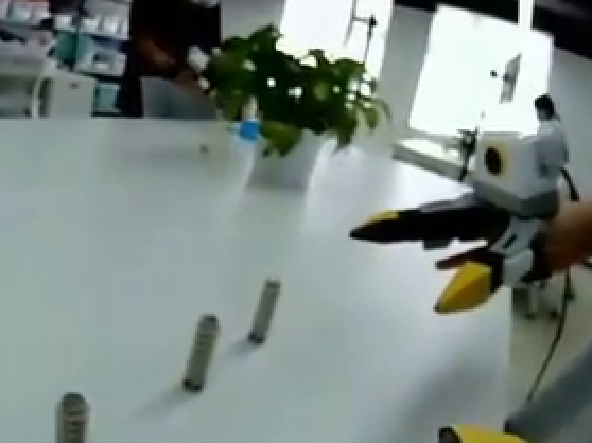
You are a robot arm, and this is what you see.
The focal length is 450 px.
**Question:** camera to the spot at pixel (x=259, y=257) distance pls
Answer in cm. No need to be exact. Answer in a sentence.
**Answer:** The spot at pixel (x=259, y=257) has a depth from the camera of 55 centimeters.

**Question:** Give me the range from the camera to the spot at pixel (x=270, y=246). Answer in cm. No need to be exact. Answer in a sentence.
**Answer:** The camera sees the spot at pixel (x=270, y=246) at a depth of 59 centimeters.

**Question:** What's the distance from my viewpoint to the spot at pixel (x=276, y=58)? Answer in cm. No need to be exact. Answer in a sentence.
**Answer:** The range from the camera to the spot at pixel (x=276, y=58) is 92 centimeters.

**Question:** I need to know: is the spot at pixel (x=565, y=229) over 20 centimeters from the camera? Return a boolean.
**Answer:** true

